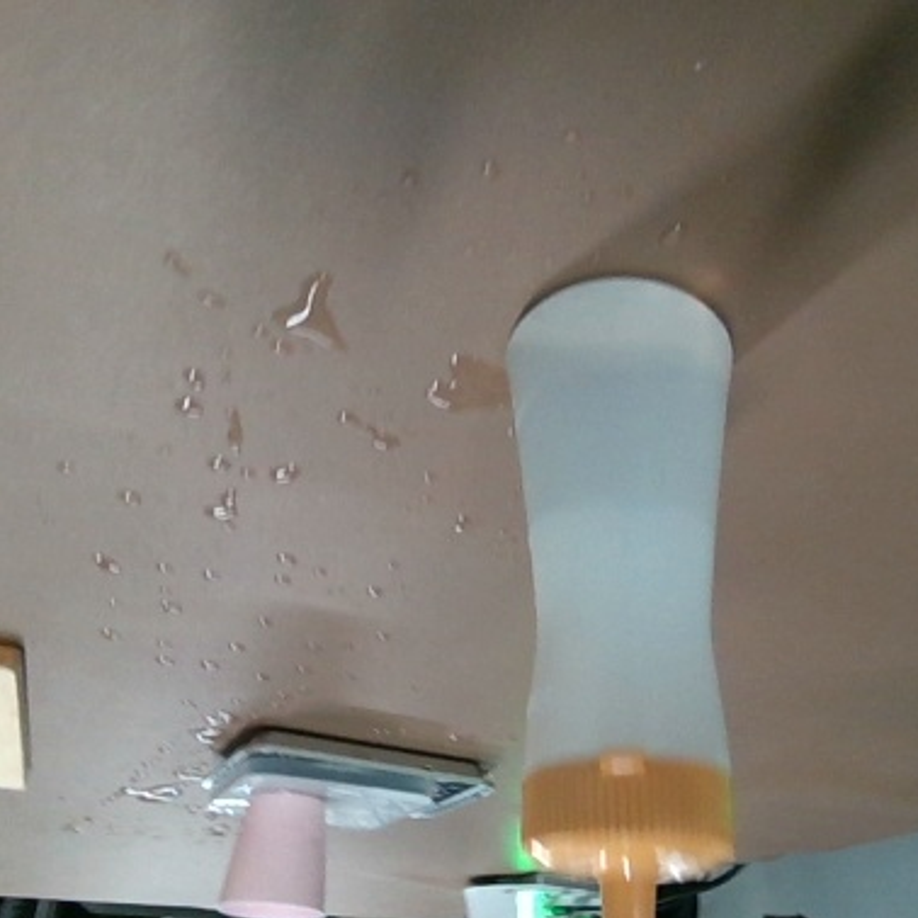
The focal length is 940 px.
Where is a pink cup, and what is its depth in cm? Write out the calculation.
Pixel: (278, 860)
Edges: (231, 854), (325, 859)
Apparent size = √((325 - 231)² + (859 - 854)²) = 94 px
Real size ≈ 6.8 cm
Depth = focal length × real size / apparent size = 940 × 6.8 / 94 = 68.0 cm
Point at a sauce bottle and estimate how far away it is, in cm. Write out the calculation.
Pixel: (620, 559)
Edges: (534, 663), (714, 662)
Apparent size = √((714 - 534)² + (663 - 662)²) = 180 px
Real size ≈ 4.7 cm
Depth = focal length × real size / apparent size = 940 × 4.7 / 180 = 24.5 cm
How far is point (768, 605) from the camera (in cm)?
47.7
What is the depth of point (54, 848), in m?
1.197
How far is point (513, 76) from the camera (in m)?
0.215
